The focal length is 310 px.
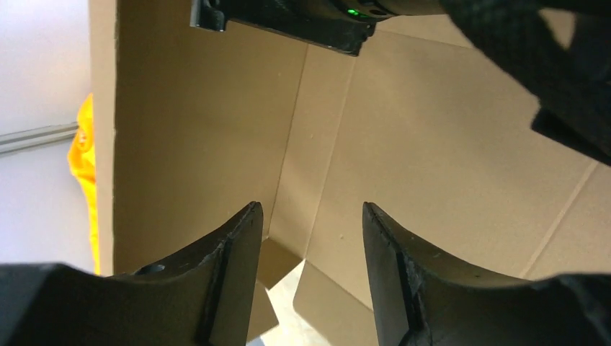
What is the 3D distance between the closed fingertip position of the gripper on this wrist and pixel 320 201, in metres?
0.231

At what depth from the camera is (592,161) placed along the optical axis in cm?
19.6

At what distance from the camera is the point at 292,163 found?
0.382 metres

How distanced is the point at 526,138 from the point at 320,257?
0.278 m

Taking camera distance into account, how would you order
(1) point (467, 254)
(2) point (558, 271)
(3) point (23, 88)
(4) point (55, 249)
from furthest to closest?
1. (4) point (55, 249)
2. (3) point (23, 88)
3. (1) point (467, 254)
4. (2) point (558, 271)

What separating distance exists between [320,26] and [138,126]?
12.9cm

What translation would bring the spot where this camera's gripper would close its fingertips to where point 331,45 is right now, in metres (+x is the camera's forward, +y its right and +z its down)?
(0.011, 0.011, -0.085)

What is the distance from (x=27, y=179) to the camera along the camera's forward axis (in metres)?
0.660

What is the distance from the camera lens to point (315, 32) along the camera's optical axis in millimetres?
151

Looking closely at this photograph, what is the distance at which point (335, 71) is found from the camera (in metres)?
0.303

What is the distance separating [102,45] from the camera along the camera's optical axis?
0.544 ft

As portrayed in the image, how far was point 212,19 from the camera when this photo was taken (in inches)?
5.10

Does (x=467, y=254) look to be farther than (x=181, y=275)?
Yes

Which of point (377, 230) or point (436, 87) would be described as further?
point (436, 87)

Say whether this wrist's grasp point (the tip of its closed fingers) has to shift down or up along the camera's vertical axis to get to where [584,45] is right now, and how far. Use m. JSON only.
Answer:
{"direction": "up", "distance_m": 0.040}

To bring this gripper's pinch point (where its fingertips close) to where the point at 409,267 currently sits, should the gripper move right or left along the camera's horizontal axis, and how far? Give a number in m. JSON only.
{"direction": "right", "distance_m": 0.025}

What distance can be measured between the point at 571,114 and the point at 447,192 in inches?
8.85

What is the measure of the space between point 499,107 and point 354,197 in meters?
0.165

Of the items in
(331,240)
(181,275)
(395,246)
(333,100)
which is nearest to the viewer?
(181,275)

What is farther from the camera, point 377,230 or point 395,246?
point 377,230

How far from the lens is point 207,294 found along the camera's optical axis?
7.4cm

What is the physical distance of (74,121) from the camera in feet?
2.281

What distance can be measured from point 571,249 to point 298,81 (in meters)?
0.278

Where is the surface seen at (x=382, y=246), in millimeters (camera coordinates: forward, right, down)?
(107, 25, 25)

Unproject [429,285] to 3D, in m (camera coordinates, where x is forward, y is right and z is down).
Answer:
(0.066, 0.025, 0.024)

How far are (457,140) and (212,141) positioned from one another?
20.1 centimetres

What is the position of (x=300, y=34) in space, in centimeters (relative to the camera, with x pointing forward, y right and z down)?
(14.8, -0.5, -6.6)
